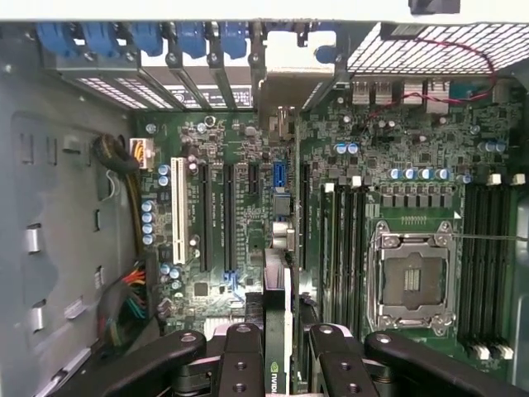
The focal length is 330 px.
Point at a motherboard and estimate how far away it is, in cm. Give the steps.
Pixel: (388, 204)
Edge pixels: (143, 229), (511, 234)
Apparent size = sqrt((511 - 143)**2 + (234 - 229)**2) = 368 px
Real size ~ 31.3 cm
Distance = focal length * real size / apparent size = 330 * 31.3 / 368 = 28.1 cm
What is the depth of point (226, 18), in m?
0.118
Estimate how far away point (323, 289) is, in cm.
28.0
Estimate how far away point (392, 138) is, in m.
0.261
